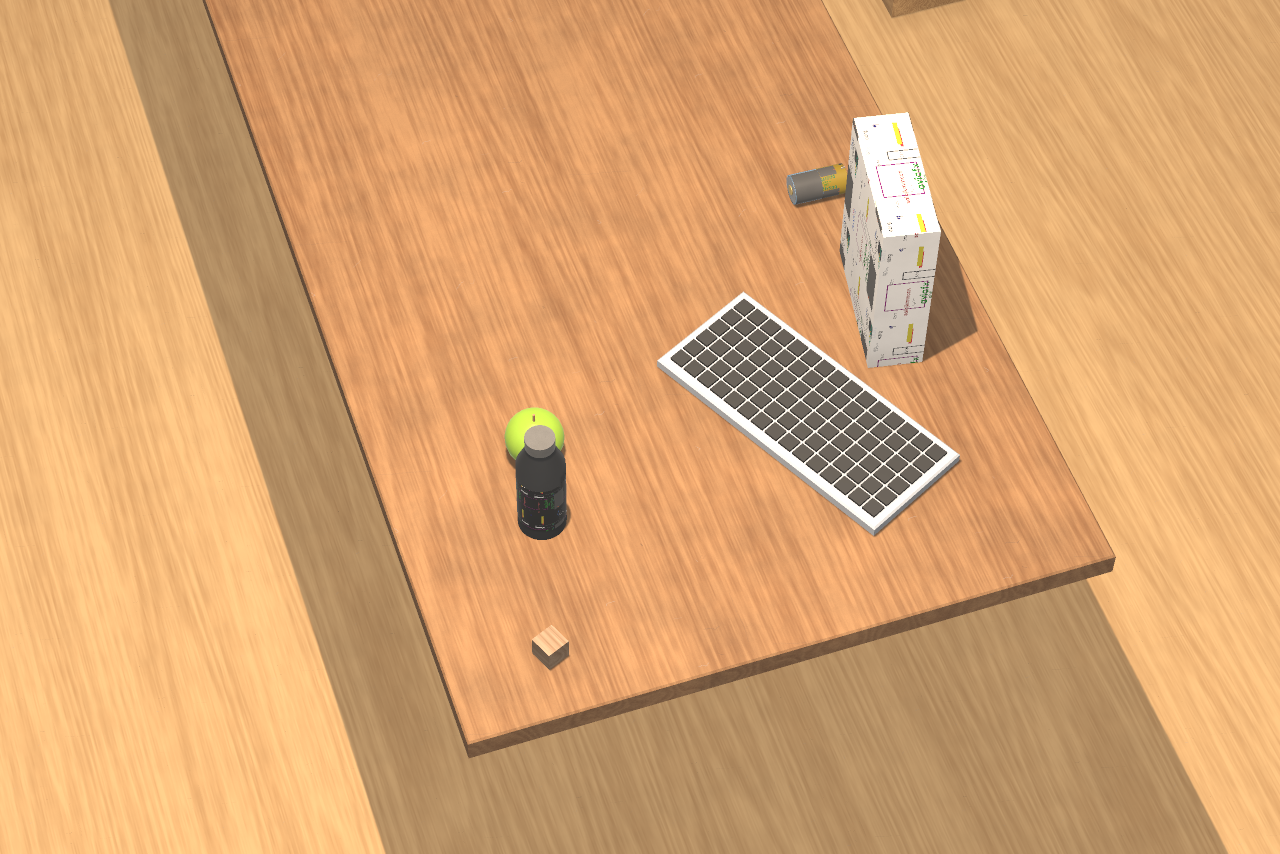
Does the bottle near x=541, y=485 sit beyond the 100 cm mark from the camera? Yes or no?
yes
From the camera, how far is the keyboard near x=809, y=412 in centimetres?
294 cm
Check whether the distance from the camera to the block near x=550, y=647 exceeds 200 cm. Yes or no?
yes
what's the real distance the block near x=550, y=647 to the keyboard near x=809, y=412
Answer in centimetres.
39 cm
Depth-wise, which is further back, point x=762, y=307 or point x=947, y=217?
point x=947, y=217
